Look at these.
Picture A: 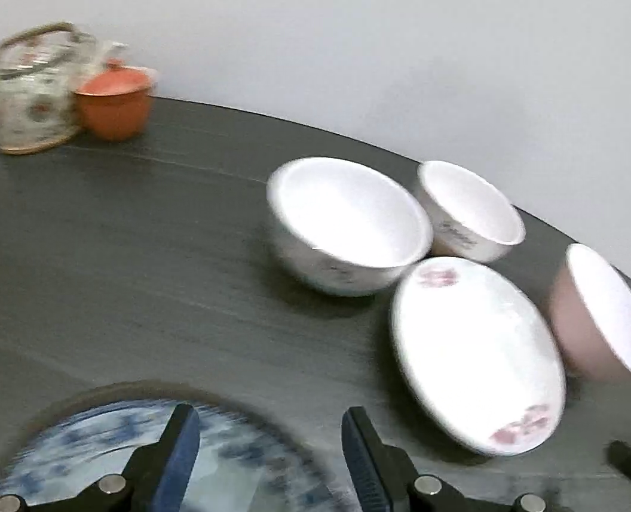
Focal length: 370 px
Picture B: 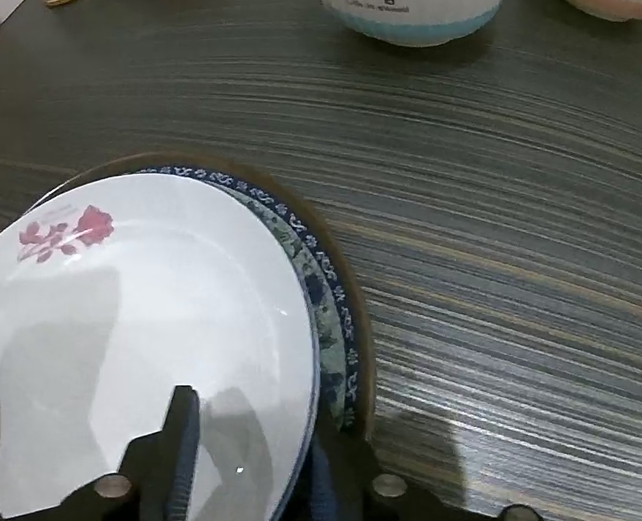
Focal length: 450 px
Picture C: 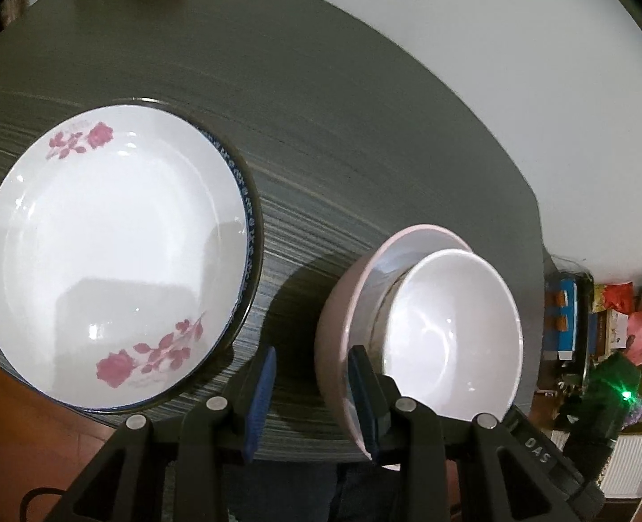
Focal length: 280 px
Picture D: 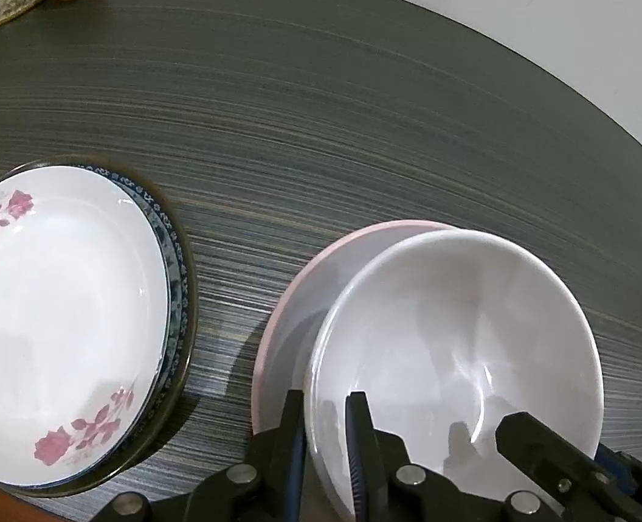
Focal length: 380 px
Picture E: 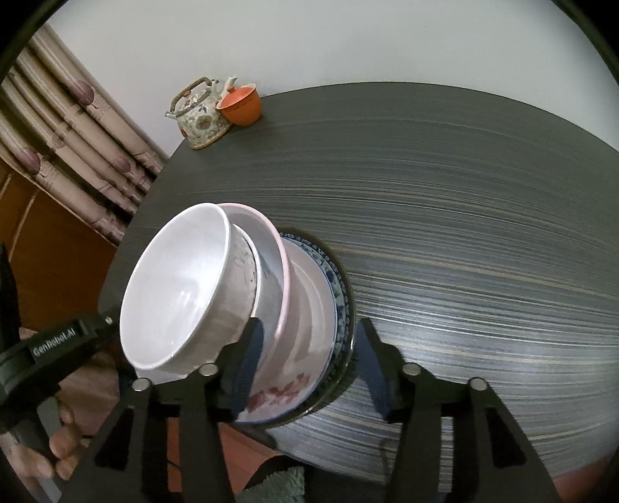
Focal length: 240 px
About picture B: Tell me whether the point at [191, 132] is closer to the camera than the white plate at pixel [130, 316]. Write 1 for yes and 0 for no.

0

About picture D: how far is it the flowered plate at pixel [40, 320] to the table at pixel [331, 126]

~0.236 metres

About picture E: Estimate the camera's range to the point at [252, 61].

Looks like 0.373 metres.

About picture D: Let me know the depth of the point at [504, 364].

Approximately 0.149 metres.

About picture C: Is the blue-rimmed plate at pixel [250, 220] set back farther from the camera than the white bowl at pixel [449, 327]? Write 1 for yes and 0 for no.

0

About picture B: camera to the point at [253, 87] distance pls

0.229 metres.

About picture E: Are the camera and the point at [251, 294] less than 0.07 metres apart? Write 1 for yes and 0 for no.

0

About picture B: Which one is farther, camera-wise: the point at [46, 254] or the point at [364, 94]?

The point at [364, 94], I'd say.

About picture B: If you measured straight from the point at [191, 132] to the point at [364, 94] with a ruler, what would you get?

I get 0.091 metres.

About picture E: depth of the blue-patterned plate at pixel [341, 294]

The depth is 0.179 metres.

